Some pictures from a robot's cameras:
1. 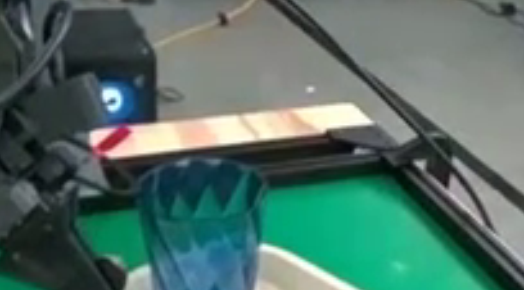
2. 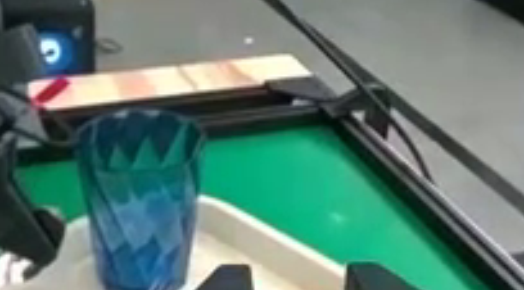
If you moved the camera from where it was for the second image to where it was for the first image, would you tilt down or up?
Up
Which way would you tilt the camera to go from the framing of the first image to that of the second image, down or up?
Down
